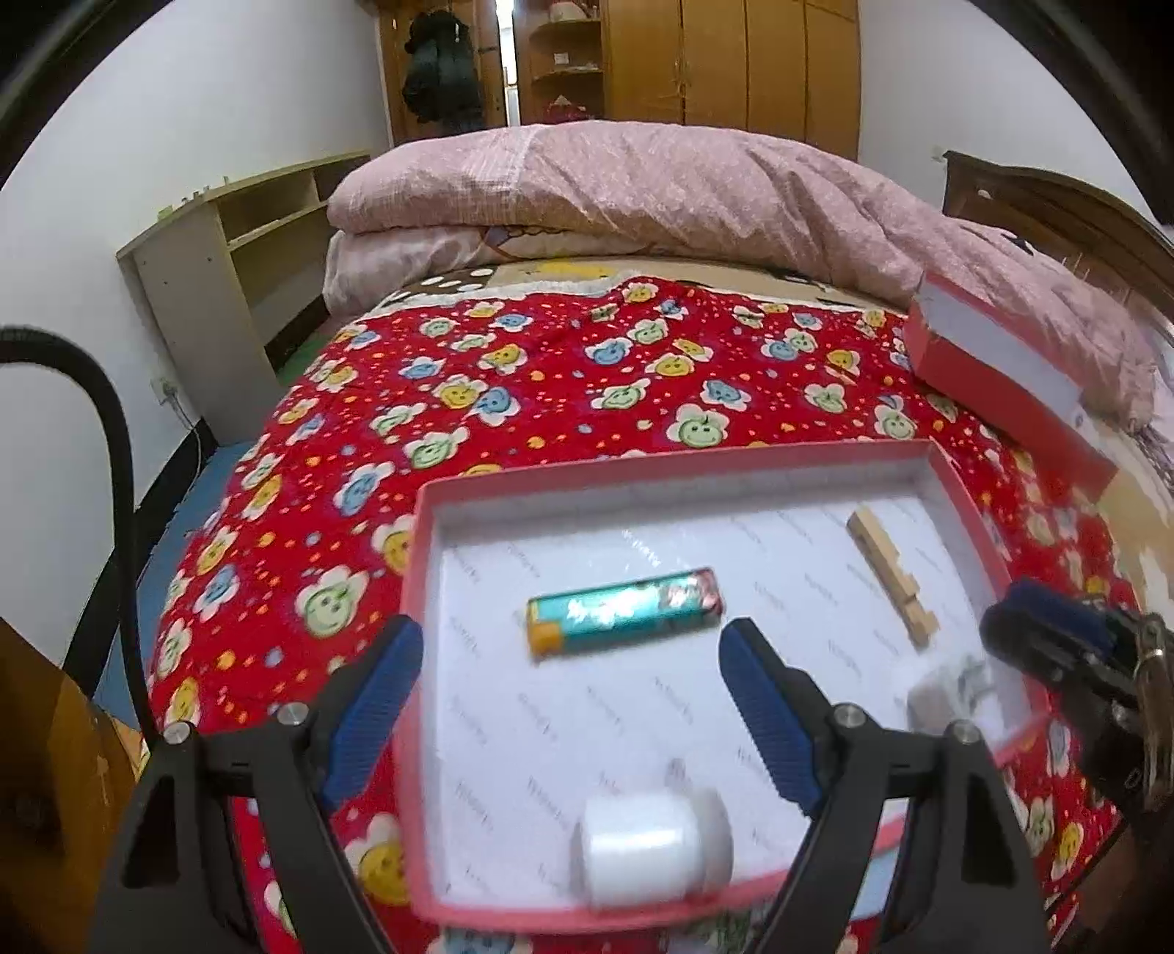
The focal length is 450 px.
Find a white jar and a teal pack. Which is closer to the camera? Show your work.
White jar: pixel (654, 848), depth ≈ 9.6 cm
Teal pack: pixel (624, 613), depth ≈ 17.1 cm
Compare the depths: 9.6 < 17.1
Answer: white jar
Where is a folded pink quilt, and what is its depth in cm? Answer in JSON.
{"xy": [624, 191], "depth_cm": 51.2}
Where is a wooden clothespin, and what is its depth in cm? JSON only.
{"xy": [892, 577], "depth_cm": 17.3}
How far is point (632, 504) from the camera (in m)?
0.208
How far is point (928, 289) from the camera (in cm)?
34.7
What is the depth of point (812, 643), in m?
0.168
